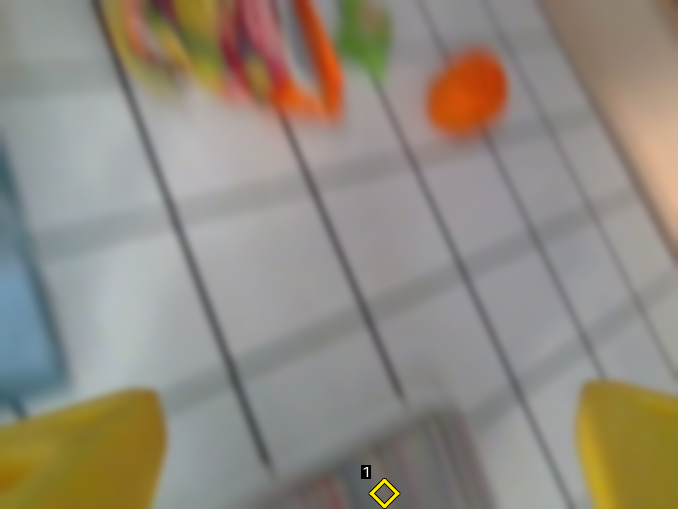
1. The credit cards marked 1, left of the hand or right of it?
Right
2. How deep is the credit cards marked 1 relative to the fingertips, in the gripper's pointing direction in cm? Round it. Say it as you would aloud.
Eleven centimetres
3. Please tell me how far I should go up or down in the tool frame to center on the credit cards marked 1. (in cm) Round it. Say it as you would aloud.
Seventeen centimetres down
